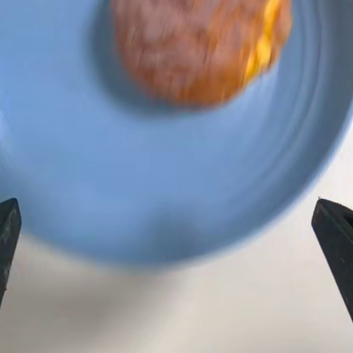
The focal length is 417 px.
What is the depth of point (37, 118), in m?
0.22
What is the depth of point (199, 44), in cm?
15.7
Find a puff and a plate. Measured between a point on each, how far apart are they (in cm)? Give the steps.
Puff: pixel (194, 44), depth: about 15.8 cm
Plate: pixel (59, 179), depth: about 22.1 cm
Offset in the image plane: about 7.7 cm
Depth offset = 22.1 - 15.8 = 6.3 cm
Distance = sqrt(offset in the image plane^2 + depth offset^2) = sqrt(7.7^2 + 6.3^2) = 9.9 cm
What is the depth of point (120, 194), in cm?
22.5
